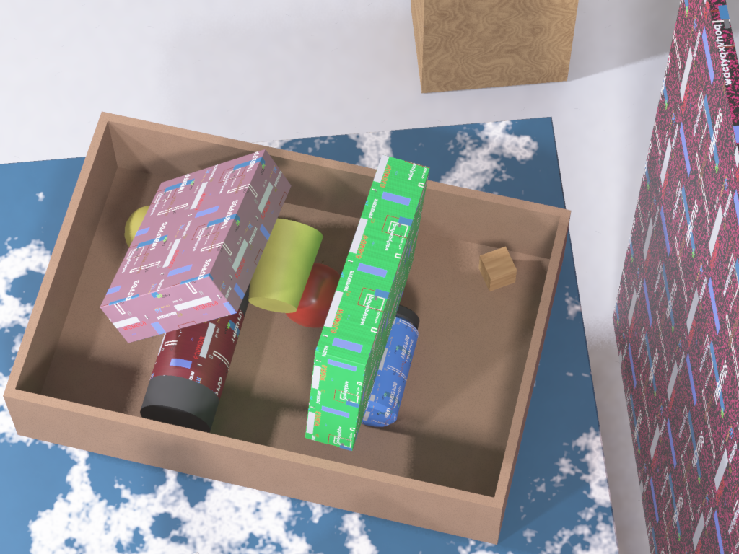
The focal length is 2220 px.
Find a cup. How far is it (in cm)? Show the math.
Pixel: (284, 266)
Endpoints: (268, 310), (299, 223)
Span in pixels = sqrt((299 - 268)^2 + (310 - 223)^2) = 92 px
Actual span ≈ 11.3 cm
Distance = focal length * actual span / span in pixels = 2220 * 11.3 / 92 = 272.7 cm
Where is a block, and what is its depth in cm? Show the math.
Pixel: (497, 268)
Endpoints: (491, 252), (503, 286)
Span in pixels = sqrt((503 - 491)^2 + (286 - 252)^2) = 36 px
Actual span ≈ 4.6 cm
Distance = focal length * actual span / span in pixels = 2220 * 4.6 / 36 = 283.7 cm
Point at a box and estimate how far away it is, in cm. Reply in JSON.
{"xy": [197, 247], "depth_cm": 256.9}
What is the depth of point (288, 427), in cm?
271.0
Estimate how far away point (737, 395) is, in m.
2.575
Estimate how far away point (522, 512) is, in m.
2.662
